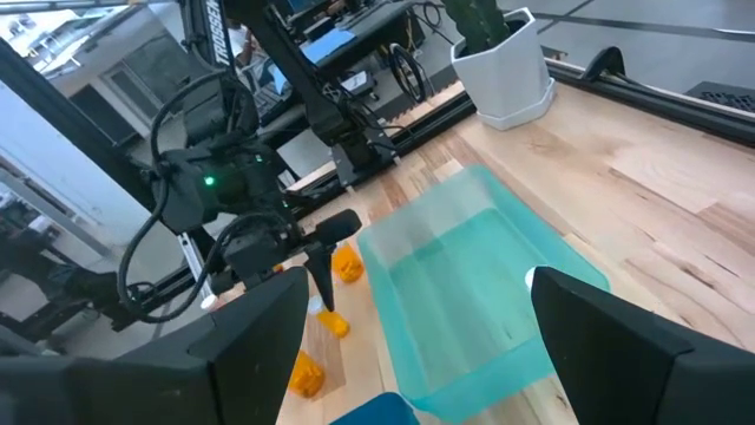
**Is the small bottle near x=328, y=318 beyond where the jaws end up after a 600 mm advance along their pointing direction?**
no

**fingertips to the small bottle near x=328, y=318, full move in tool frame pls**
left by 78 mm; down by 226 mm; forward by 304 mm

